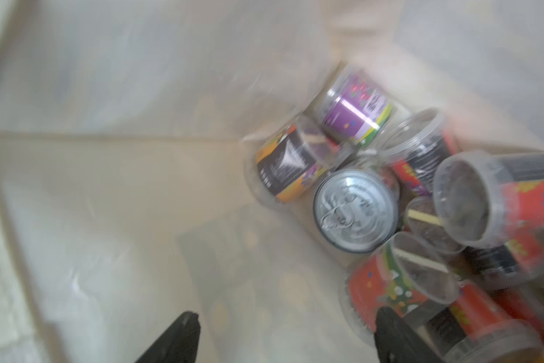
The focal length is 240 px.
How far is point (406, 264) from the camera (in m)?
0.18
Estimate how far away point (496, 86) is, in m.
0.17
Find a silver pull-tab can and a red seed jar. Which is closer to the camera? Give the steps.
Silver pull-tab can: pixel (355, 212), depth ≈ 21.4 cm
Red seed jar: pixel (399, 288), depth ≈ 17.3 cm
Compare the depths: 17.3 < 21.4
Closer to the camera: red seed jar
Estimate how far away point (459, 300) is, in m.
0.19
